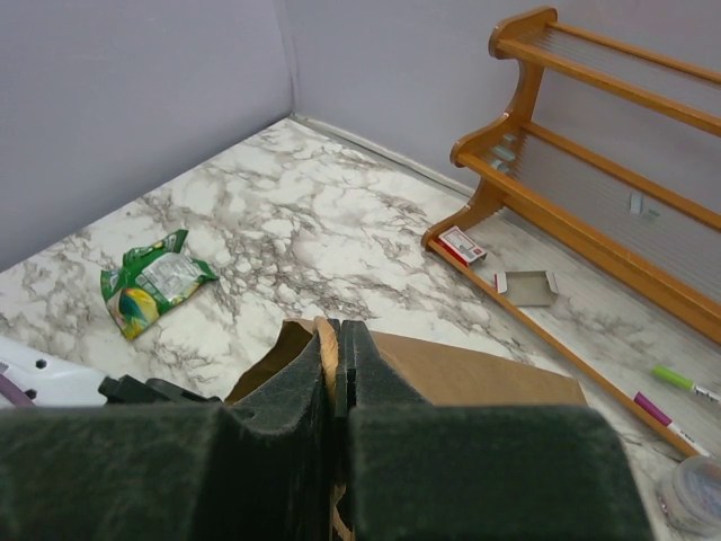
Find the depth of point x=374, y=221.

approx. 73.5 centimetres

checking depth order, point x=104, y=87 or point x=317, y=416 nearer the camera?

point x=317, y=416

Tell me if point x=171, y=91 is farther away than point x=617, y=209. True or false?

true

